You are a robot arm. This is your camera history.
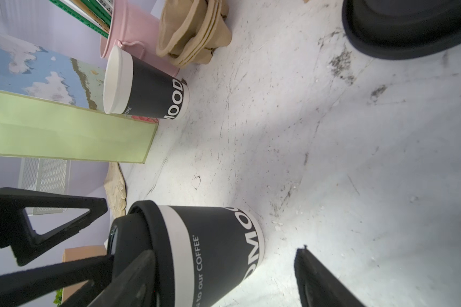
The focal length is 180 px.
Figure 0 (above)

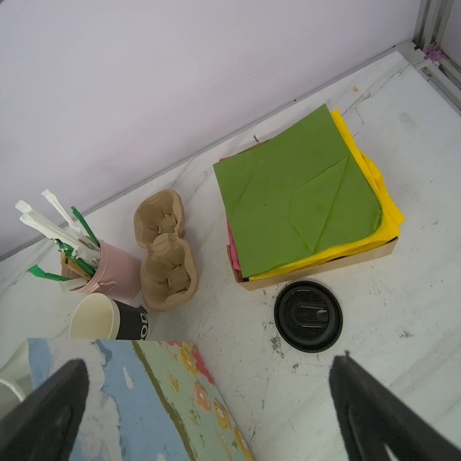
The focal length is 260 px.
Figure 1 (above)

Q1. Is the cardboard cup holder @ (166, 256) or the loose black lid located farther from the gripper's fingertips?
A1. cardboard cup holder

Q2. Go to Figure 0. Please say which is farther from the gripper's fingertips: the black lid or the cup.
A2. cup

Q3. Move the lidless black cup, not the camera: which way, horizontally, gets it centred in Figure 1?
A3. right

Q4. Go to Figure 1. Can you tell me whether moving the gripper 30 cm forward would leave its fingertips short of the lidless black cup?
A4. No

